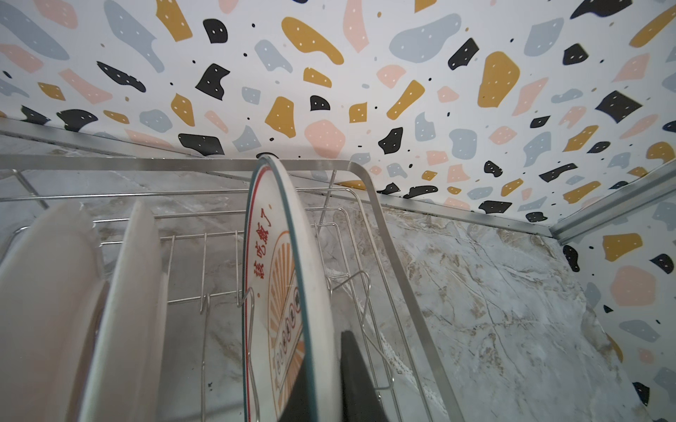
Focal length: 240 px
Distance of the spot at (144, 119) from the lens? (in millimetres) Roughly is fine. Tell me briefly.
308 mm, roughly.
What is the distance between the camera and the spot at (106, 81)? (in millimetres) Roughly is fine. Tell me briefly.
Around 271 mm.
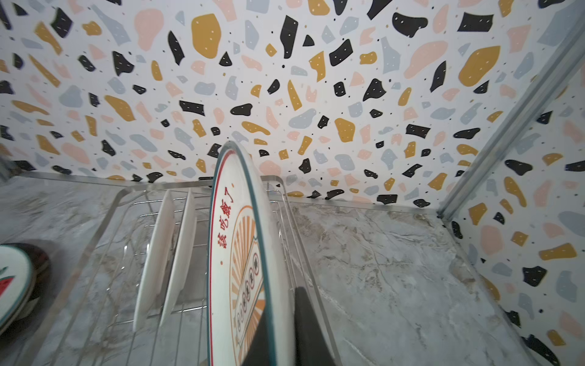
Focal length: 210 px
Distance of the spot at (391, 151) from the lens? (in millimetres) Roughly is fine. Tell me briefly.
495 mm, roughly.
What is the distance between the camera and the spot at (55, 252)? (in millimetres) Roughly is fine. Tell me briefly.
Around 394 mm.
